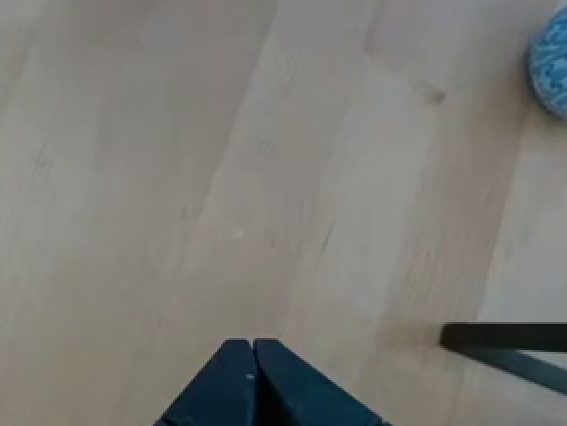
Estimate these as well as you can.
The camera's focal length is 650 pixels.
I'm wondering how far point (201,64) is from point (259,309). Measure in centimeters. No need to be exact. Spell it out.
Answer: eleven centimetres
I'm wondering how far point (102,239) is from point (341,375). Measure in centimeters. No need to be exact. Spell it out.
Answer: twelve centimetres
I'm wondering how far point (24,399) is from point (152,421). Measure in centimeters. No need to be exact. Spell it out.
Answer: five centimetres
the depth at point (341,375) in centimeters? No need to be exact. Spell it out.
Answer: twenty-nine centimetres
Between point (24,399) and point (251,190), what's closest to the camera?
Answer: point (24,399)
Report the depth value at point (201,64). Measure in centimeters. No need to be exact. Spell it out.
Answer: twenty-nine centimetres
